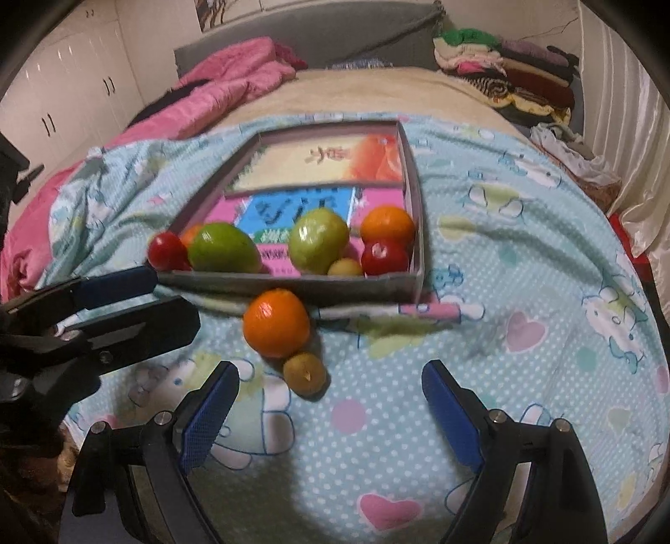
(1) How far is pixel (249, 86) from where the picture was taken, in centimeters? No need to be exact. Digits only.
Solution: 74
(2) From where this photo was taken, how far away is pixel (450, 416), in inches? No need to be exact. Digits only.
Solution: 3
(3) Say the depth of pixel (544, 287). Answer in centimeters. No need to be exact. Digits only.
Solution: 16
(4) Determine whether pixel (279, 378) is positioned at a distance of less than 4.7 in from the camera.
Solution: No
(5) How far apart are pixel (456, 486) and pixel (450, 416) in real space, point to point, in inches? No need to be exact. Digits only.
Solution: 2
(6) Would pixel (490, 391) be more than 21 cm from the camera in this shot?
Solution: No
